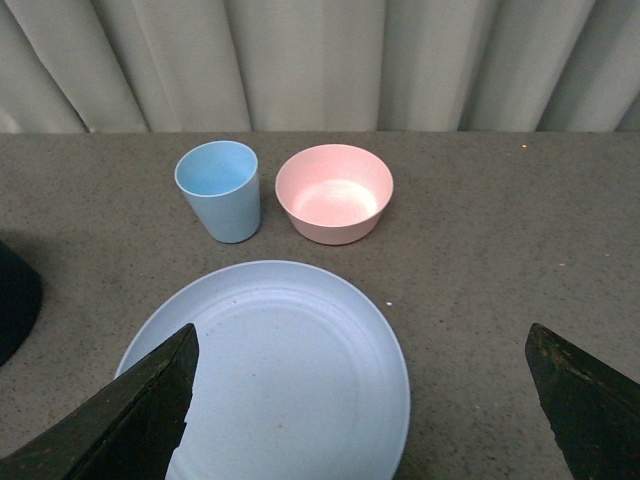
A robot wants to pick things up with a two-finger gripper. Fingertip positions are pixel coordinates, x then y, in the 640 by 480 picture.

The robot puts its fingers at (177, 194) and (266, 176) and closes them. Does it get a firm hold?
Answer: Yes

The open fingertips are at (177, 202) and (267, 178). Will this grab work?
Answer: Yes

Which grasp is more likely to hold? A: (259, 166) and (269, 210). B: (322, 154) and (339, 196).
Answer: B

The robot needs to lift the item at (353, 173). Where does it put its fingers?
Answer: [[341, 199], [401, 185]]

